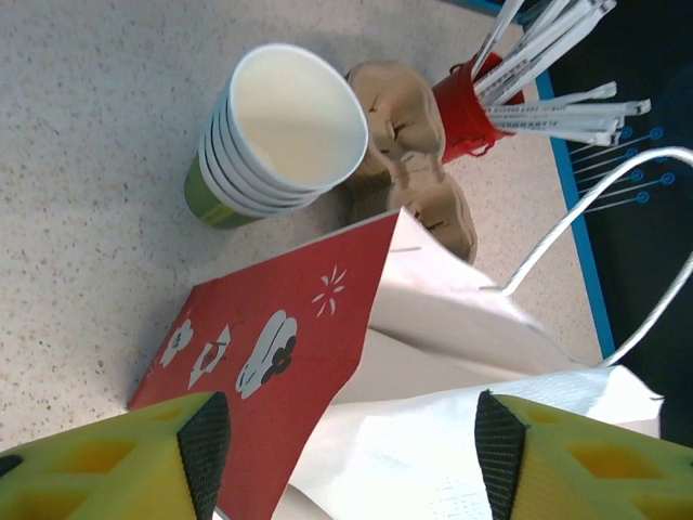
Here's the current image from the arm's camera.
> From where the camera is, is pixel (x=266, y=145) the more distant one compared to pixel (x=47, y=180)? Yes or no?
No.
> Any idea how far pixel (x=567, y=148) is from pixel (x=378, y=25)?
About 44.0 centimeters.
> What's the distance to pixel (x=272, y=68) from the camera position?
About 24.6 centimeters.
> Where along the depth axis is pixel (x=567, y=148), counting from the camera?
About 76.6 centimeters.
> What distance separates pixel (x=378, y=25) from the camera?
About 54.0 centimeters.
